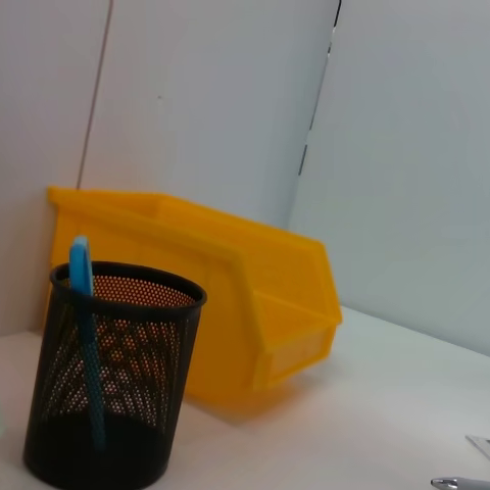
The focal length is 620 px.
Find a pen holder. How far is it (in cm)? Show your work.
Position in the image: (141, 315)
Edge pixels: (38, 368), (182, 390)
Size in the image = sqrt((182 - 38)^2 + (390 - 368)^2) = 146 px
Actual size: about 7.3 cm
Distance = focal length * actual size / size in the image = 620 * 7.3 / 146 = 31.0 cm
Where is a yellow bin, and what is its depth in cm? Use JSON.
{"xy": [271, 310], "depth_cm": 54.8}
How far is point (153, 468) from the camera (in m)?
0.34
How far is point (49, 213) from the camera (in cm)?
49.4
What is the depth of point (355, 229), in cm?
85.8
